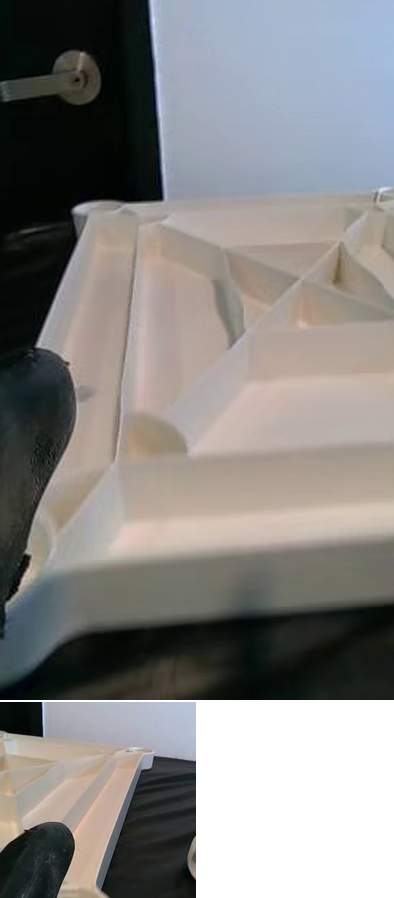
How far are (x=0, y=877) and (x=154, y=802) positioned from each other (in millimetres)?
350

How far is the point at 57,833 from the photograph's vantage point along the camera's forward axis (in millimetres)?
89

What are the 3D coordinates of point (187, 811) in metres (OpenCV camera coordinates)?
(0.123, 0.016, 0.383)

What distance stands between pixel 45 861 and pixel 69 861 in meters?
0.020

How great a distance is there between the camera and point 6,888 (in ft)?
0.220

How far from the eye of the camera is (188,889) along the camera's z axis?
0.230 metres

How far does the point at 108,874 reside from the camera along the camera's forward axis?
0.820ft

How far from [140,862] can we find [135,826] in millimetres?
68

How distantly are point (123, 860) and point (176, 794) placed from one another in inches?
8.33

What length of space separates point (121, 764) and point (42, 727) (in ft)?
1.139

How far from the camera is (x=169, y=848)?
28.9 cm

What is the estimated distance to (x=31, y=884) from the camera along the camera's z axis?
0.072m

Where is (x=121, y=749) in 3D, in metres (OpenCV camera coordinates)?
(0.046, -0.096, 0.549)

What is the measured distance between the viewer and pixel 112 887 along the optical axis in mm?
233

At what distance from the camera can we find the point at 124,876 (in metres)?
0.246

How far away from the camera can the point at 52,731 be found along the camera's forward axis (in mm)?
779

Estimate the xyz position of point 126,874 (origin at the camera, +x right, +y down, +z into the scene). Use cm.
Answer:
(2.5, 6.4, 25.0)
